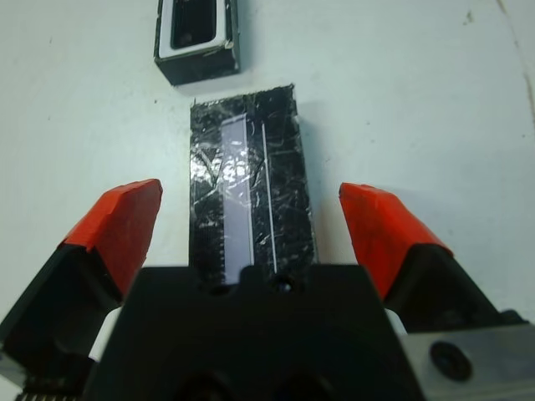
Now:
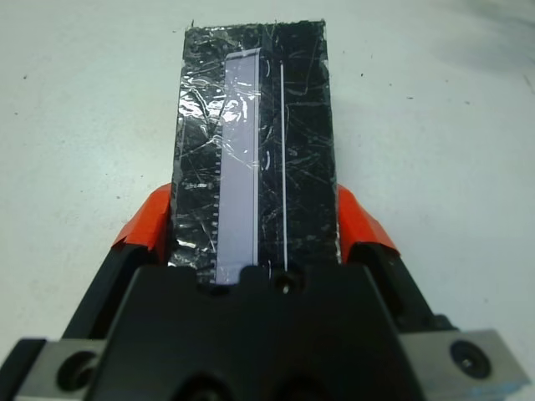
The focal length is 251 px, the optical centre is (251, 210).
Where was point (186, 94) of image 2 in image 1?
moved
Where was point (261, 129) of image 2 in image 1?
moved
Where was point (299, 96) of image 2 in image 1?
moved
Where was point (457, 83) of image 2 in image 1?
out of view
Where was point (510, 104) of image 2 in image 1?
out of view
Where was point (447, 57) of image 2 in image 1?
out of view
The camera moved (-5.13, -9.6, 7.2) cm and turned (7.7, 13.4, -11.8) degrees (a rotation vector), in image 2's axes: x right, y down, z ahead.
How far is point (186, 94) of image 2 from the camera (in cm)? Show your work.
In image 1: it moved, so can't triangulate
Estimated depth: about 11.3 cm
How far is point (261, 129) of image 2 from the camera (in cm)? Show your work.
In image 1: it moved, so can't triangulate
Estimated depth: about 10.6 cm
